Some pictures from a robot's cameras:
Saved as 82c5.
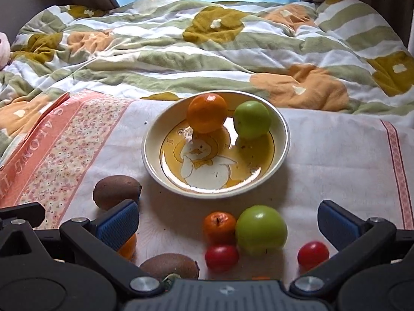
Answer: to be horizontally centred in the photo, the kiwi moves right.
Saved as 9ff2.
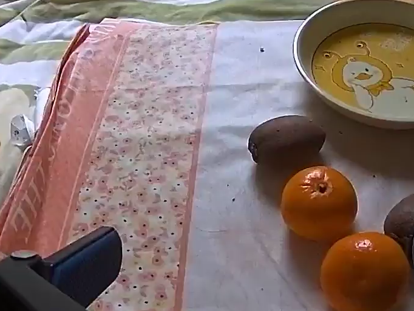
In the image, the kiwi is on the right.
